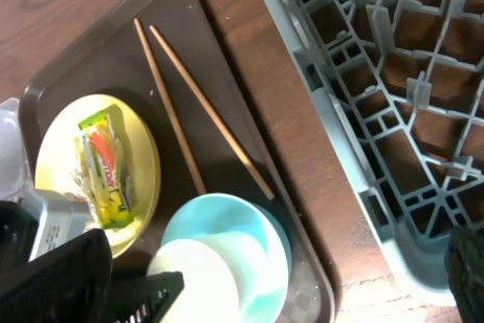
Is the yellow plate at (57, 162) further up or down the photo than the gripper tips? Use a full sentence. In the photo, the yellow plate at (57, 162) appears further up.
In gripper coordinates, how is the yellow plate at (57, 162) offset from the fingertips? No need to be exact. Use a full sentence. Shift 0.27 m to the left, 0.13 m down and 0.29 m forward.
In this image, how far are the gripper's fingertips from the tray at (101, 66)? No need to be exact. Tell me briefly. 0.39 m in a straight line.
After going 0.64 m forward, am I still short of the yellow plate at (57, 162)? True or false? False
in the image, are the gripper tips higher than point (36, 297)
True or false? True.
